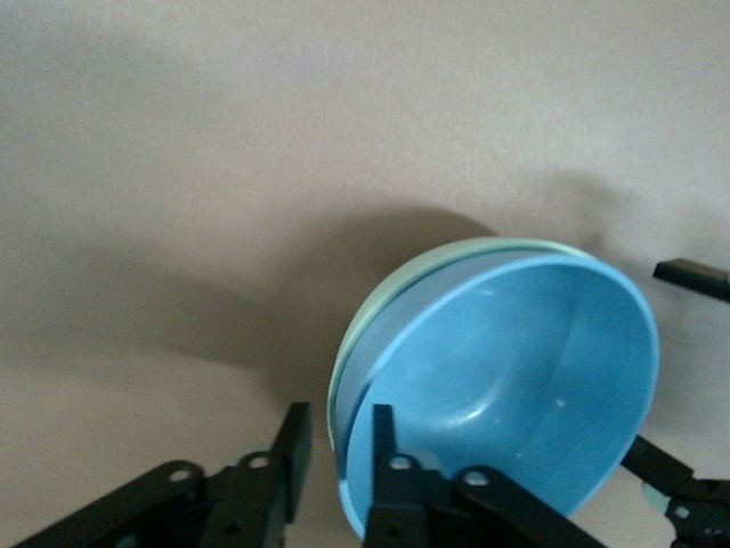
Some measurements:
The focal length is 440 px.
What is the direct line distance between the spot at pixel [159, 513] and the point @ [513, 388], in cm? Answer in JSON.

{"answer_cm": 17}

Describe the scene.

Blue and pale green bowls are nested together and tilted on their side against a plain, light surface. Black gripper parts reach in from the bottom and right edges, and soft shadows fall across the surface.

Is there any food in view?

No, there isn't any food in view.

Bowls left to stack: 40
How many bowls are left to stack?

There are 40 bowls left to stack.

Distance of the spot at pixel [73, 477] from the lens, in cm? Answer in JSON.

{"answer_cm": 22}

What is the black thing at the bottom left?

Part of a gripper.

